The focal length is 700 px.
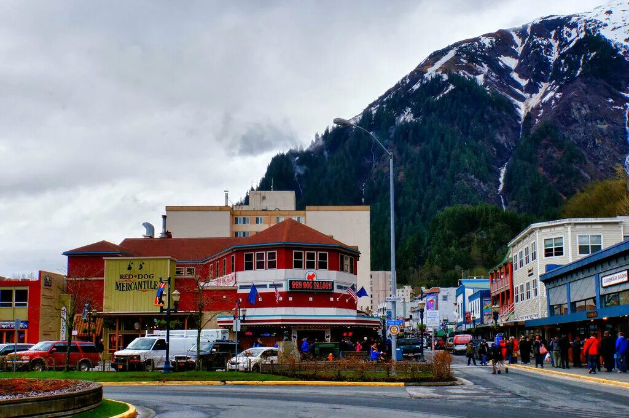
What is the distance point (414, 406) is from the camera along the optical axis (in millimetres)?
19828

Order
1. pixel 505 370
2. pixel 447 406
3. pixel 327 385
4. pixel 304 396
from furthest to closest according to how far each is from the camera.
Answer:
pixel 505 370 > pixel 327 385 > pixel 304 396 > pixel 447 406

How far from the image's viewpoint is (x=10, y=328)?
63.9 meters

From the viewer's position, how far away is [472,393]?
24453 mm

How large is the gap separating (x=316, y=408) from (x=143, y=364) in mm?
22450

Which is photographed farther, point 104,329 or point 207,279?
point 104,329

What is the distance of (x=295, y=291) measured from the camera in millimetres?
57719

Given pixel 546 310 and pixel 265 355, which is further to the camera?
pixel 546 310

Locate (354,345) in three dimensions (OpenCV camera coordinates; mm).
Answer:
(3250, 11040, 56406)

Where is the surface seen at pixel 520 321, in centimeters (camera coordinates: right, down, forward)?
(1961, 1067, 6644)

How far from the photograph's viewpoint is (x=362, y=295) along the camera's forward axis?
59.2m

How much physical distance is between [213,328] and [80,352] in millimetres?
19929

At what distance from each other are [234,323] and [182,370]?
4453mm

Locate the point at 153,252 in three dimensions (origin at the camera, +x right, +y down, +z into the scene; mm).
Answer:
(-17999, 4853, 78250)

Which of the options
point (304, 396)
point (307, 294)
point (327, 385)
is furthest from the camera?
point (307, 294)

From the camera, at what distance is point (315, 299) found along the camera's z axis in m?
58.5

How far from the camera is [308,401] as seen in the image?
2175 cm

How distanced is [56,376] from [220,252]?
3443 cm

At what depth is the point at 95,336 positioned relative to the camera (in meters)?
64.5

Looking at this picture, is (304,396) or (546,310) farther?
(546,310)

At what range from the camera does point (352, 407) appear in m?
19.8

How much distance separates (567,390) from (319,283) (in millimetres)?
34423

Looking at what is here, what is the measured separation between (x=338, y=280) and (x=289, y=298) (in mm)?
5020
